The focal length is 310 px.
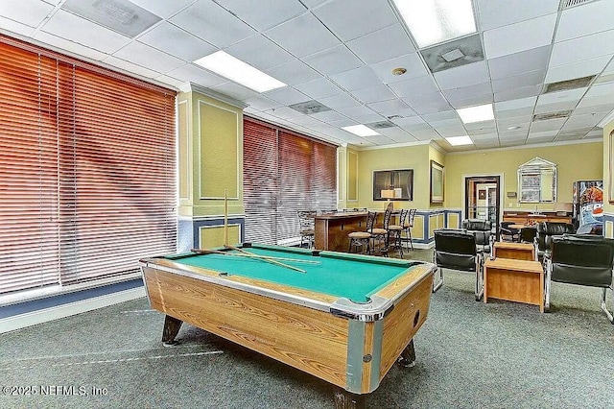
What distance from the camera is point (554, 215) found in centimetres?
789

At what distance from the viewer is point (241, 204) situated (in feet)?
16.8

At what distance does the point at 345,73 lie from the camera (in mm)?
3898

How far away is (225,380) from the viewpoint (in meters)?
2.12

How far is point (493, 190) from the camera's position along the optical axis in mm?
9250

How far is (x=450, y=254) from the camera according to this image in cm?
400

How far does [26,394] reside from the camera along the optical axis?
200cm

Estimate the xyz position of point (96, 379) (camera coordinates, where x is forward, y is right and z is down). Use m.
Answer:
(2.14, -1.47, 1.22)

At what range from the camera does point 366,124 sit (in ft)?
20.9

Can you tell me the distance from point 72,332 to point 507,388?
3671mm

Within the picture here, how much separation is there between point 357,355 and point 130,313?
120 inches

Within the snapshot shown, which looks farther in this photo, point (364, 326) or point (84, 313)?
point (84, 313)

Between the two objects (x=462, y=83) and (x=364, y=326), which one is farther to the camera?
(x=462, y=83)

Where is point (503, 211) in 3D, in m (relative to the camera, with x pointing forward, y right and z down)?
(8.98, 5.75, 0.21)

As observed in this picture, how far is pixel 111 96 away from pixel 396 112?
14.5ft

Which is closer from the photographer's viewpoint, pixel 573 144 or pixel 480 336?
pixel 480 336

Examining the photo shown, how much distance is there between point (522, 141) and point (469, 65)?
5.87 meters

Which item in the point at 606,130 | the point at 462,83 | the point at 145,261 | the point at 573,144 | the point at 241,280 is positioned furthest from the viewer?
the point at 573,144

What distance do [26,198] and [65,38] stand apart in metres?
1.64

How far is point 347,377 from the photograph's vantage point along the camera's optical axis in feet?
4.62

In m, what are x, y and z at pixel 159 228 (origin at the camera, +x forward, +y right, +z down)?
(4.30, -2.07, 0.33)

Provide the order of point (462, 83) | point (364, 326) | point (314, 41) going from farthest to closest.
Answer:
point (462, 83), point (314, 41), point (364, 326)

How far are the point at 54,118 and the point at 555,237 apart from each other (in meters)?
5.59
